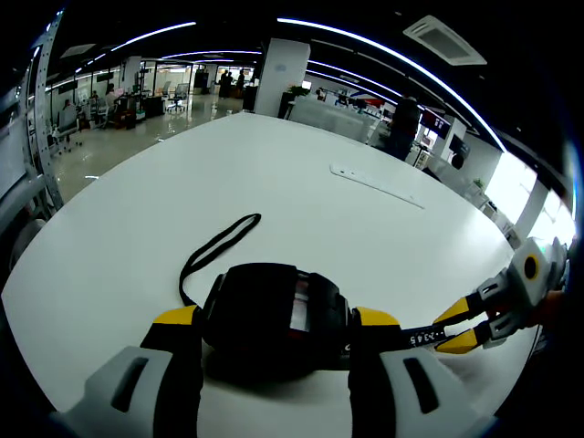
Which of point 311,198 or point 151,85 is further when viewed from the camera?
point 151,85

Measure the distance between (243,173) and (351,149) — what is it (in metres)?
0.558

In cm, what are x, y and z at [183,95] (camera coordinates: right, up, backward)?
(-274.6, 344.5, -381.9)

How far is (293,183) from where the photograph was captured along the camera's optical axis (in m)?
0.349

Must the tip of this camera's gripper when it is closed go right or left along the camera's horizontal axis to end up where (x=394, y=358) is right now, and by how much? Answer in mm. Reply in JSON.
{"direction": "right", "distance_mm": 41}

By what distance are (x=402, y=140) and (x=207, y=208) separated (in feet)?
9.455

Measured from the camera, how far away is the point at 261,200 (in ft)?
0.935

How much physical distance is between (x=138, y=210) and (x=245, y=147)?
1.026ft

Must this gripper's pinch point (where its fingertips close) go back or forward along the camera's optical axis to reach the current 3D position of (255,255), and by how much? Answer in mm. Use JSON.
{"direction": "forward", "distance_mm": 89}

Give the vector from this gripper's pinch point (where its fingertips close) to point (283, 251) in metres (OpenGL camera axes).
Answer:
(-0.006, 0.026, -0.102)

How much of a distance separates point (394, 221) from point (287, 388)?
13.34 inches

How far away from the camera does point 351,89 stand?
176.54 inches

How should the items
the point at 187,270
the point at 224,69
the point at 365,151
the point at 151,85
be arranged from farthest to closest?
the point at 224,69 → the point at 151,85 → the point at 365,151 → the point at 187,270

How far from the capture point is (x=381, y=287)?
0.204 m

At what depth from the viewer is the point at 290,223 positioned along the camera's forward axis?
0.849ft

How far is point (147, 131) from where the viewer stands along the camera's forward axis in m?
2.484

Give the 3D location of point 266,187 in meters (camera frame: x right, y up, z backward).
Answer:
(-0.031, 0.059, -0.317)

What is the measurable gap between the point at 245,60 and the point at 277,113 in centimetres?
232.2

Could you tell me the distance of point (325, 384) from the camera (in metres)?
0.112

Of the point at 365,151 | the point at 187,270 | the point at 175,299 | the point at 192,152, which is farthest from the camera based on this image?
the point at 365,151

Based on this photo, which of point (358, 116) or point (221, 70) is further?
point (221, 70)

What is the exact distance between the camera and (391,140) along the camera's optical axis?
2.346 metres

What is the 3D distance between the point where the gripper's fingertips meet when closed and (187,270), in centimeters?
10.8

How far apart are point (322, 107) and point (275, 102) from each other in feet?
13.910

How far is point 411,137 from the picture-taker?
2129 millimetres

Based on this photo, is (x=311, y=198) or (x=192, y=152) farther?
(x=192, y=152)

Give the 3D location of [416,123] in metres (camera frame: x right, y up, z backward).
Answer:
(1.880, 1.427, -2.021)
